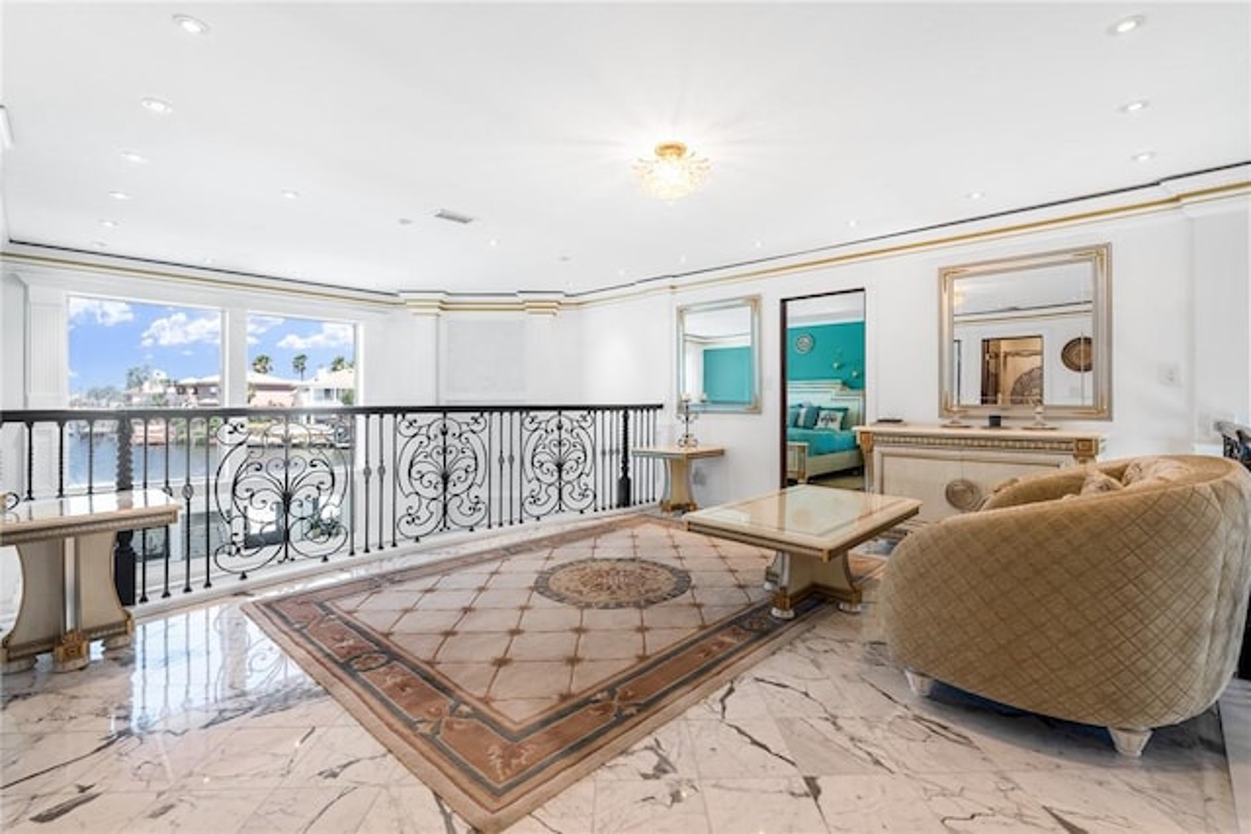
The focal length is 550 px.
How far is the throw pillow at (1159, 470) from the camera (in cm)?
204.1
